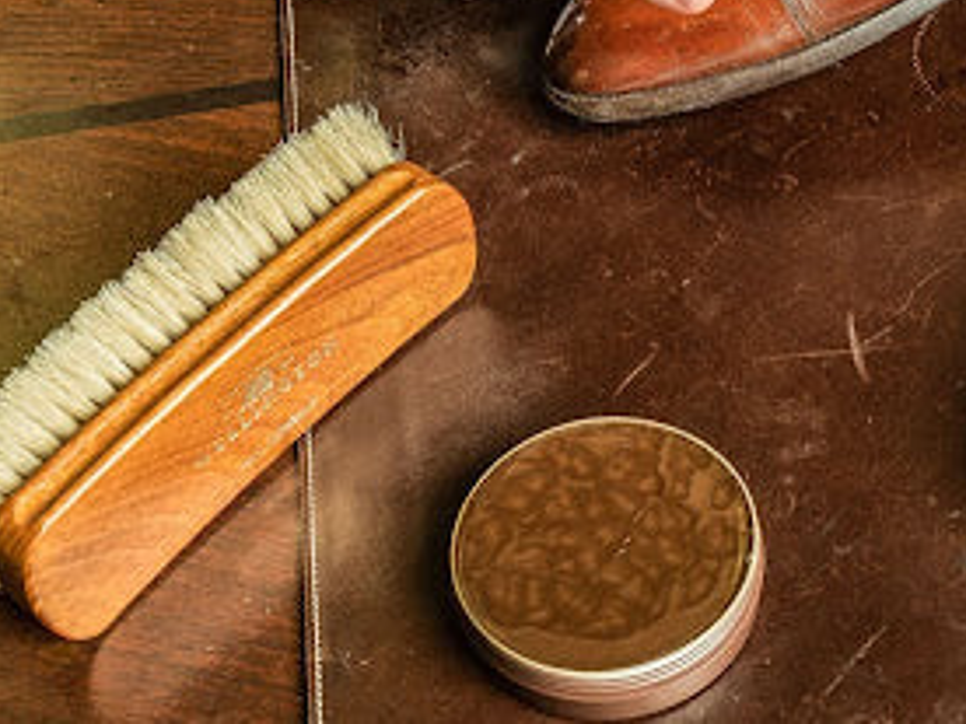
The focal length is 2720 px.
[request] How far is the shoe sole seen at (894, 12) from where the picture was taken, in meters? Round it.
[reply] About 0.82 m
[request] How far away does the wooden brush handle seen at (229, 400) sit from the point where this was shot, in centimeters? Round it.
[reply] About 72 cm
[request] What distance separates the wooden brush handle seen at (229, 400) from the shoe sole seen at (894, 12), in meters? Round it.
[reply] About 0.23 m
